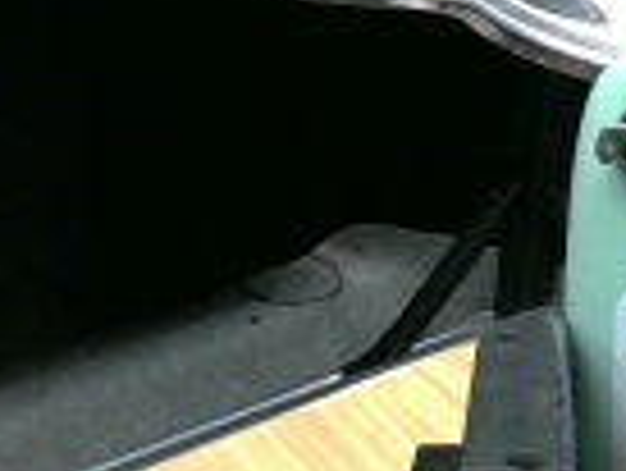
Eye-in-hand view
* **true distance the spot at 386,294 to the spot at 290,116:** 0.4 m.
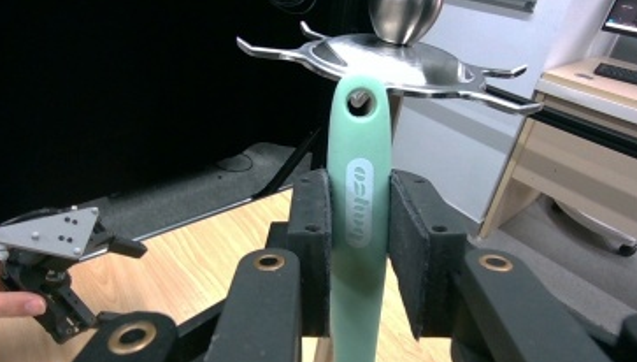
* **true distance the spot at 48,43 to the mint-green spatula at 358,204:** 1.3 m.
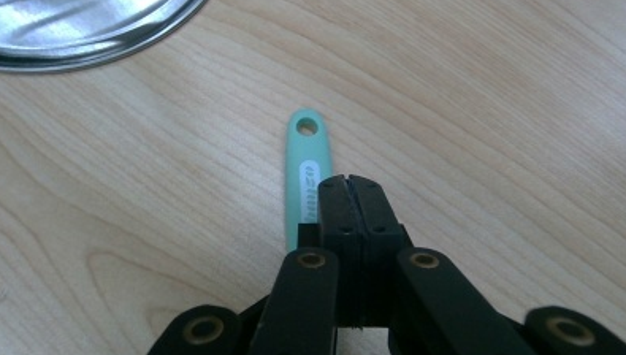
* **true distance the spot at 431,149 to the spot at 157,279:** 0.1 m.
